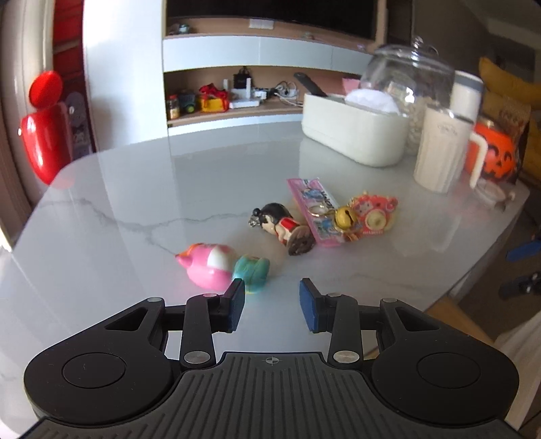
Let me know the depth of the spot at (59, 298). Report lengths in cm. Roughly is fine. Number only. 17
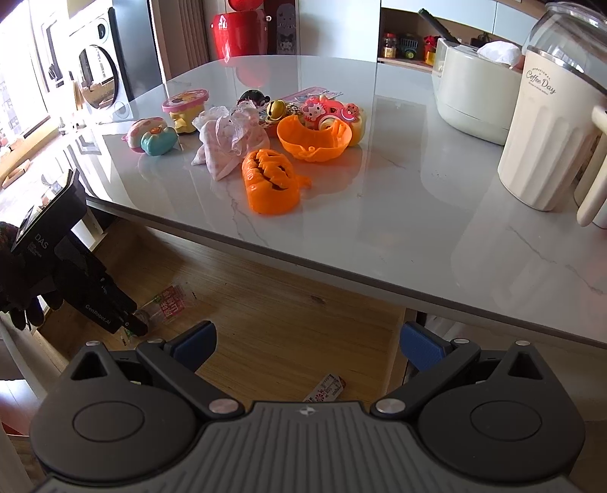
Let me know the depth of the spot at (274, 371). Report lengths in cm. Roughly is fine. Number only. 28
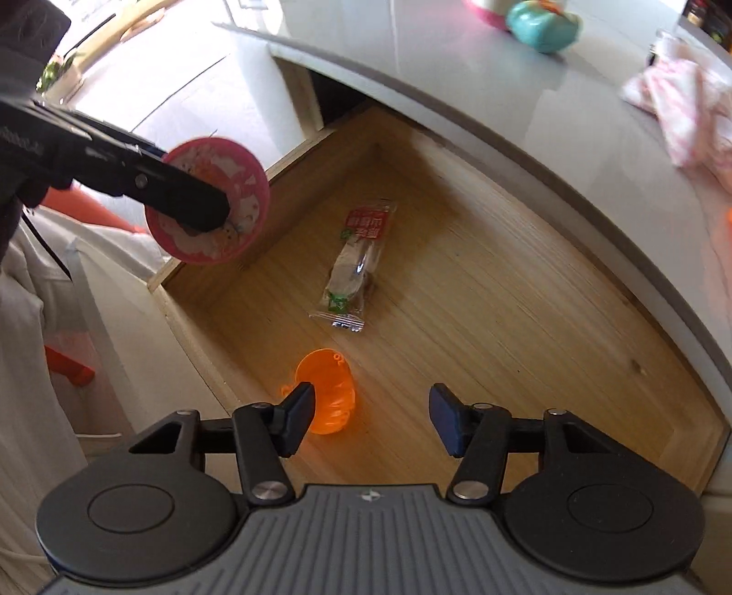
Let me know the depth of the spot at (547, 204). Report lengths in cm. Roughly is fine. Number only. 13
